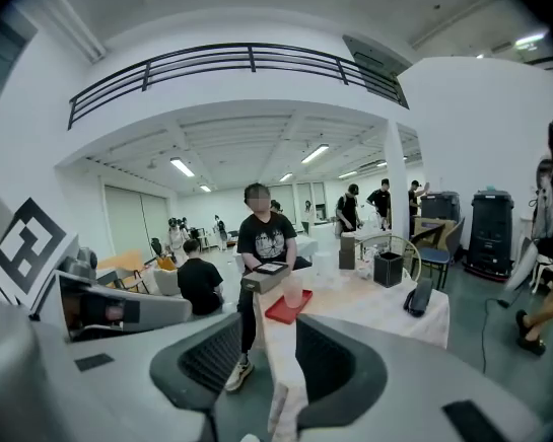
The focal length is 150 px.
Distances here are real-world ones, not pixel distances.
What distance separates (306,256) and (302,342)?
2.403 metres

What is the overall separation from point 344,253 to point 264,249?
609 millimetres

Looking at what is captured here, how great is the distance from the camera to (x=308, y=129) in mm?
2783

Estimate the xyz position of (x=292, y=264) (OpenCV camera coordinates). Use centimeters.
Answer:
(12.7, 33.2, 114.7)

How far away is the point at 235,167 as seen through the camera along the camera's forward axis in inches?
164.81

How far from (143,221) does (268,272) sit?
4761 mm

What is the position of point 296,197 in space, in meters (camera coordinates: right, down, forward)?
(0.684, -0.806, 5.144)

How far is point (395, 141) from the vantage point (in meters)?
2.076

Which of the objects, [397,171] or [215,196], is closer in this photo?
[397,171]

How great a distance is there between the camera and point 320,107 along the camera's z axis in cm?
184.3

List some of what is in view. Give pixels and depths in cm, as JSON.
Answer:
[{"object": "cup", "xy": [293, 294], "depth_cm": 47.9}]

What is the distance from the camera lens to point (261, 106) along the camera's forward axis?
1.723 meters

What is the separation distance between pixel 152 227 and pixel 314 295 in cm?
524.4

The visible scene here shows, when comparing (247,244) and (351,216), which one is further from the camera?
(351,216)

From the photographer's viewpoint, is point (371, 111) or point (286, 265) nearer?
point (286, 265)

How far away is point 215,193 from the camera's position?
5.137 m

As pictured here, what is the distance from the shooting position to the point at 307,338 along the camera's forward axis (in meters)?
0.084

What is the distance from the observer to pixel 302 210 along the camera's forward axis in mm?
5192
